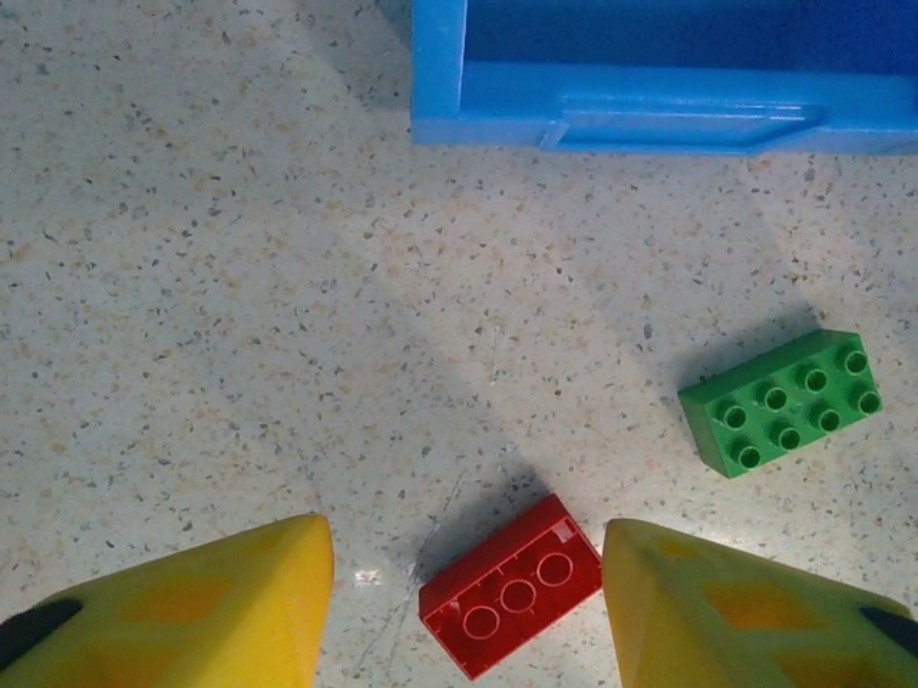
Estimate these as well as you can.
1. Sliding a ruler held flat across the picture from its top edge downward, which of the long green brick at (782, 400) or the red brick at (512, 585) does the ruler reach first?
the long green brick
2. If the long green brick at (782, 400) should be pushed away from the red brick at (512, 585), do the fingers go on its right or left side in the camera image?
left
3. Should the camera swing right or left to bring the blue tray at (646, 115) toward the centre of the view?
right
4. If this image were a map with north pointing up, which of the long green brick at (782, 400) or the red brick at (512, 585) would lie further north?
the long green brick
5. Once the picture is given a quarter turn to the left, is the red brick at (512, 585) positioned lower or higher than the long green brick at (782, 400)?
lower
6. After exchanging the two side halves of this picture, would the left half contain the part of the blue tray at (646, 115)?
yes
